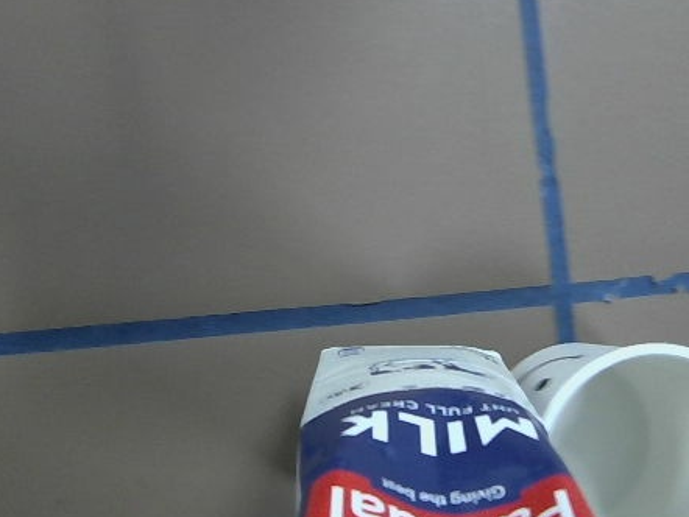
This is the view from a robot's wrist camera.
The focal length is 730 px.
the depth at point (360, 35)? Point (360, 35) sits about 33.7 centimetres away.
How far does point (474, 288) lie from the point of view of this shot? Maybe 33.0 centimetres.
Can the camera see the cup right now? yes
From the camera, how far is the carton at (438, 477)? That's 17.0 centimetres.
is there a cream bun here no
